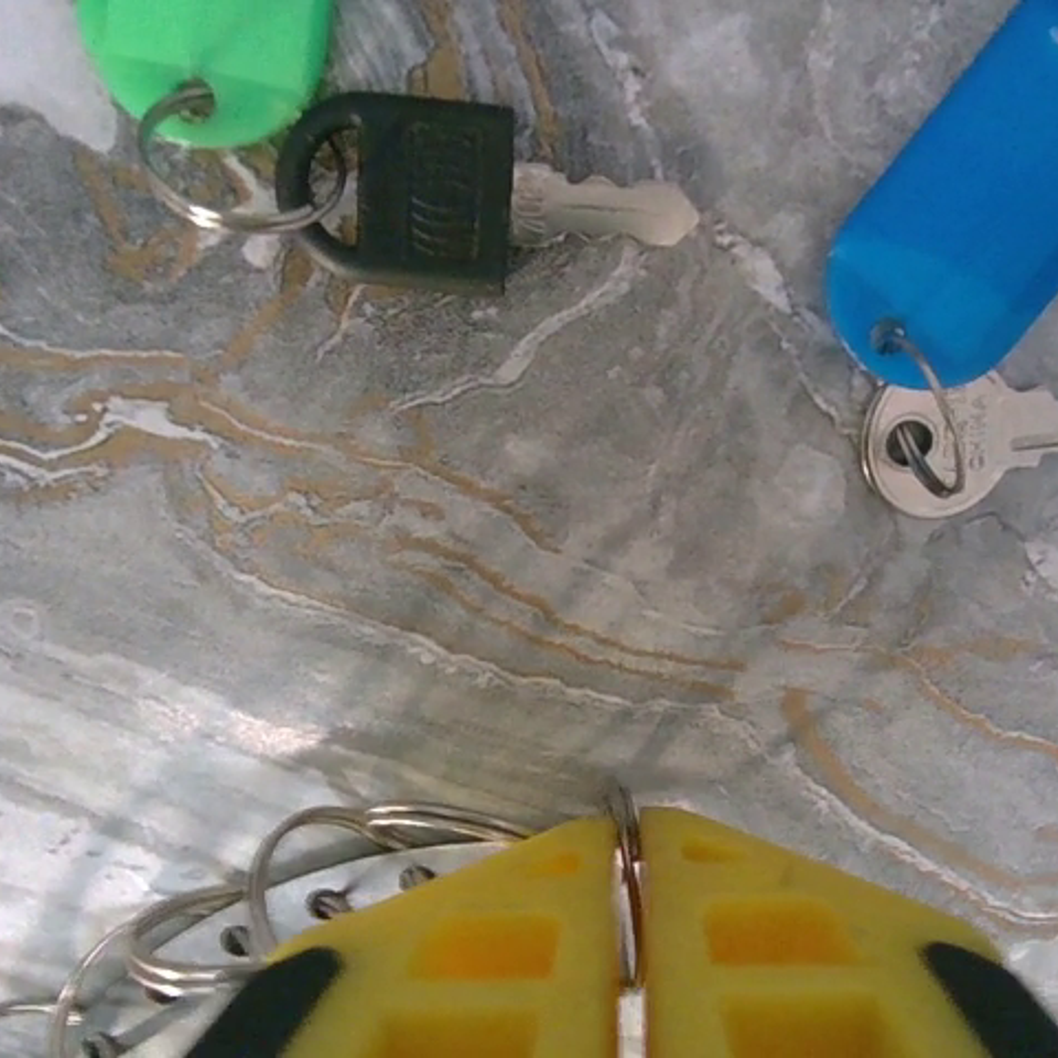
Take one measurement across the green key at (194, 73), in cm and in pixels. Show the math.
True span ≈ 2.0 cm
Opposite edges: (102, 73), (320, 73)
Span in pixels = 320 - 102 = 218 px
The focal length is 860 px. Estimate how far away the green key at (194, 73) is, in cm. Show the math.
Depth = focal length * true span / span in pixels = 860 * 2.0 / 218 = 7.9 cm
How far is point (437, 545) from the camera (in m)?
0.095
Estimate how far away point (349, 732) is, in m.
0.100
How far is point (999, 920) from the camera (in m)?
0.113
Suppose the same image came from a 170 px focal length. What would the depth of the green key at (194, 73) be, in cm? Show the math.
Depth = focal length * true span / span in pixels = 170 * 2.0 / 218 = 1.6 cm
